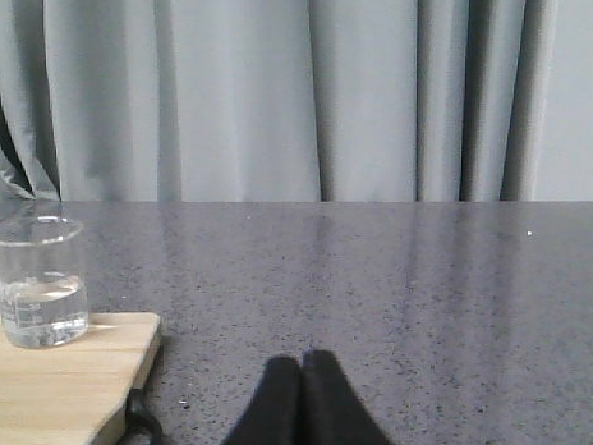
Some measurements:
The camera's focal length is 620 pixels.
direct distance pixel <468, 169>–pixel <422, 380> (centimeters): 43.5
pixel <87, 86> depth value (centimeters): 68.3
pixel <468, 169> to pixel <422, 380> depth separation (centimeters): 38.7
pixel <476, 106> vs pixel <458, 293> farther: pixel <476, 106>
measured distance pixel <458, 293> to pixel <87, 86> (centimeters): 45.6
